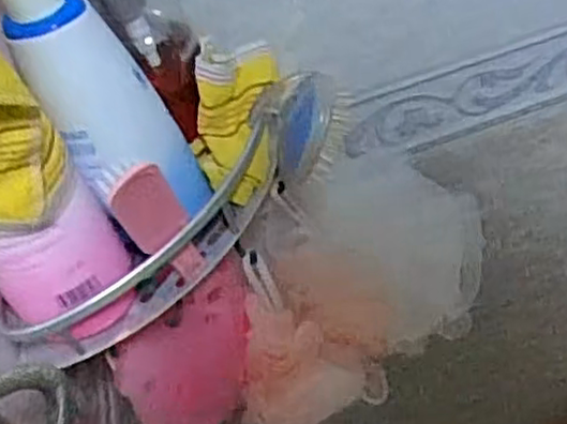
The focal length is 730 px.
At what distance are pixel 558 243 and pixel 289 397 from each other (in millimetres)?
445

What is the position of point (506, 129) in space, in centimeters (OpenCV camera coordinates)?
(20.7, -7.8, 65.9)

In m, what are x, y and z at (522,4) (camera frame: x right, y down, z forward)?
(0.186, -0.162, 0.551)

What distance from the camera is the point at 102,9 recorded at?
0.487 metres

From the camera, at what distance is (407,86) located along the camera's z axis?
595mm

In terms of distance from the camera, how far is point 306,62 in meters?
0.560

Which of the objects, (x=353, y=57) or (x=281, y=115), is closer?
(x=281, y=115)

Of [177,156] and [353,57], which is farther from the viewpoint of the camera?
[353,57]

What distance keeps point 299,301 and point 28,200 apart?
21.0 cm

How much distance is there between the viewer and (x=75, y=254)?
0.448 meters

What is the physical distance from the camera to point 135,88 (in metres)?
0.455

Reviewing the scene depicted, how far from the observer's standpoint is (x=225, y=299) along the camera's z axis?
518 millimetres

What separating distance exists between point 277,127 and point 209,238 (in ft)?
0.285

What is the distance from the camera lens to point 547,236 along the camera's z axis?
0.812 meters

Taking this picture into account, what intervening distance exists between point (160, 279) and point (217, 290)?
0.142 ft

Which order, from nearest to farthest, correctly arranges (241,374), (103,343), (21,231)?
(21,231) → (103,343) → (241,374)

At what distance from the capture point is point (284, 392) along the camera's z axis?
531 mm

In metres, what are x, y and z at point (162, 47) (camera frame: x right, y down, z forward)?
(-0.075, -0.106, 0.495)

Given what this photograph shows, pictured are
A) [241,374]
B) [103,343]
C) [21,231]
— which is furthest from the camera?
[241,374]

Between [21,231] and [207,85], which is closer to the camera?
[21,231]

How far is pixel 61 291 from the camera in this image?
1.481 feet

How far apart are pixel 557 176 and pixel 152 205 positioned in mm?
455

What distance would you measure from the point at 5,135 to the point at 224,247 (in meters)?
0.166
